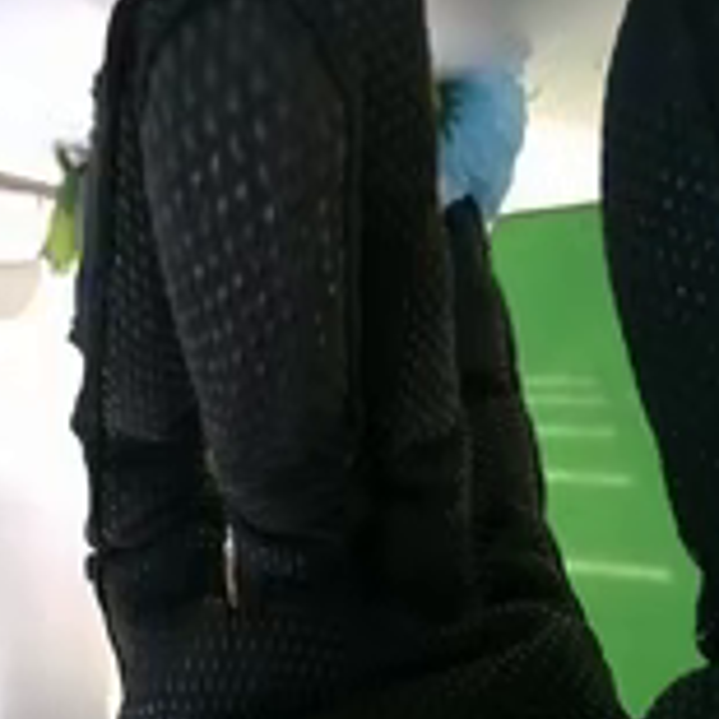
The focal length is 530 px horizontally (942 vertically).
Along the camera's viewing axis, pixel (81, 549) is 2.98 m out.
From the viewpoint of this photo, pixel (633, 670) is 1.22 m away.
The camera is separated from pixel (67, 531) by 3.00 m.
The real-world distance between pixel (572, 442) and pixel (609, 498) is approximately 0.11 m.
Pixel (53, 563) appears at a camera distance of 3.03 m.
